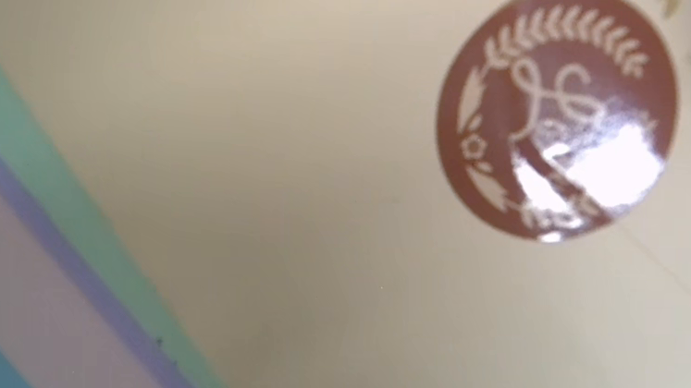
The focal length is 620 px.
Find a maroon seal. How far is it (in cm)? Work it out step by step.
Pixel: (555, 118)
Endpoints: (439, 153), (673, 75)
Size in the image = sqrt((673 - 439)**2 + (153 - 75)**2) = 247 px
Physical size ~ 3.1 cm
Distance = focal length * physical size / size in the image = 620 * 3.1 / 247 = 7.8 cm
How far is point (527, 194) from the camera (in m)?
0.084
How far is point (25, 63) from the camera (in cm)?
7.9
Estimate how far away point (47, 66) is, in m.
0.079
